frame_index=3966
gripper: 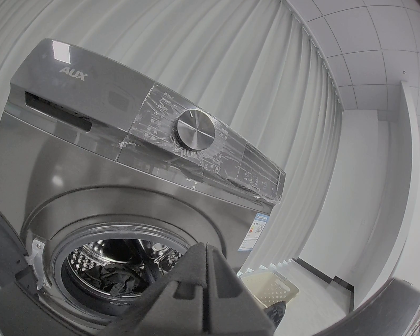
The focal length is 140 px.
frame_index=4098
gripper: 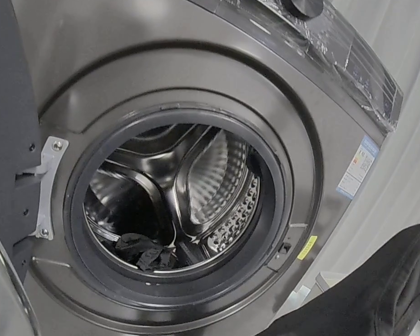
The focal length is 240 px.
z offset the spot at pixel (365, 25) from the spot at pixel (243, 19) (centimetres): 51.5
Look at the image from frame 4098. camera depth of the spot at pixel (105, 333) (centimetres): 33.0
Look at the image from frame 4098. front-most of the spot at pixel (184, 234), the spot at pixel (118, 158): spot at pixel (118, 158)
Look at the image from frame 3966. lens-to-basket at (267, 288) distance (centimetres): 68.3
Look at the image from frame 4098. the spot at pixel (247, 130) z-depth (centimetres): 30.1
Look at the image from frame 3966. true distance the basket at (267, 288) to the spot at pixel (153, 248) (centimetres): 79.1
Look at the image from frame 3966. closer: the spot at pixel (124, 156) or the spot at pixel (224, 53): spot at pixel (124, 156)
